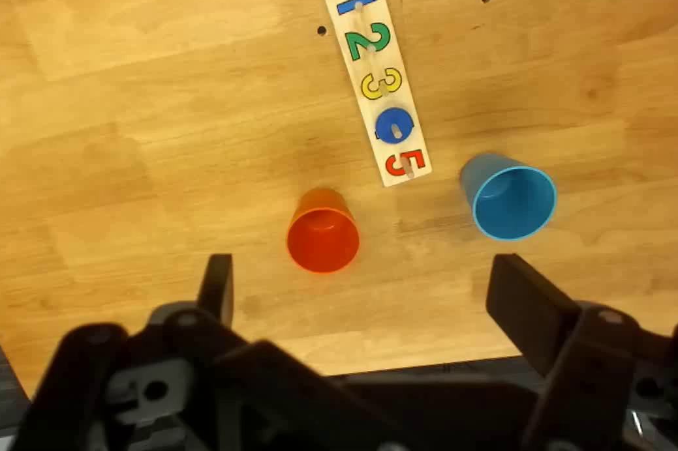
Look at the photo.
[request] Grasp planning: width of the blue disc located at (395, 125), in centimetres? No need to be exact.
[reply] 4
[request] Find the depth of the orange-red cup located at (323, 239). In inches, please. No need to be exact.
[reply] 22
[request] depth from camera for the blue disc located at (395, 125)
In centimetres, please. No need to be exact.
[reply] 51
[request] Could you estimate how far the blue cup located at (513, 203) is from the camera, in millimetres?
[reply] 510
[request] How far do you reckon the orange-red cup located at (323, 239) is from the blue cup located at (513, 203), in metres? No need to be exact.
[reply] 0.21
